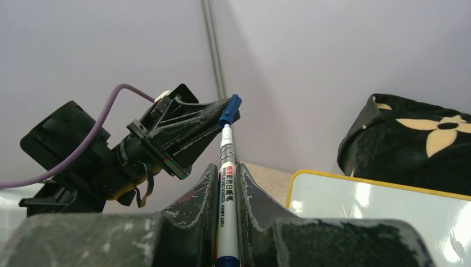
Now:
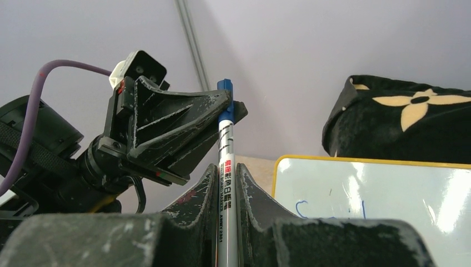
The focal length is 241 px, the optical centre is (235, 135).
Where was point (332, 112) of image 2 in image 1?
[351, 129]
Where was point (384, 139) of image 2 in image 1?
[406, 163]
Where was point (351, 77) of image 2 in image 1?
[374, 95]
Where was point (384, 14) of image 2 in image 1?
[415, 34]
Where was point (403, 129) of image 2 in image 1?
[428, 155]
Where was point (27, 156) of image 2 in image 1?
moved
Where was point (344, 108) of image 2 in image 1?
[364, 127]
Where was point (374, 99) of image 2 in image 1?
[397, 120]
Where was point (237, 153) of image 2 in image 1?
[245, 160]
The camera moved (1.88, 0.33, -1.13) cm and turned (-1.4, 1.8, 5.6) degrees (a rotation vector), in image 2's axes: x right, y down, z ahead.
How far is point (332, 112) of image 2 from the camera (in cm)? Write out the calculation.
Same point in image 1: (351, 129)
Lens distortion: small
Without the rotation = (351, 129) rotated by (1.4, -1.8, -5.6) degrees = (341, 112)
Shift in x = 341 - 332 = 9 px, too small to triangulate
Estimated depth ≈ 64.9 cm
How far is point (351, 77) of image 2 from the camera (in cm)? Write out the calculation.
Same point in image 1: (374, 95)
Lens distortion: small
Without the rotation = (374, 95) rotated by (1.4, -1.8, -5.6) degrees = (360, 77)
Shift in x = 360 - 351 = 9 px, too small to triangulate
Estimated depth ≈ 64.8 cm
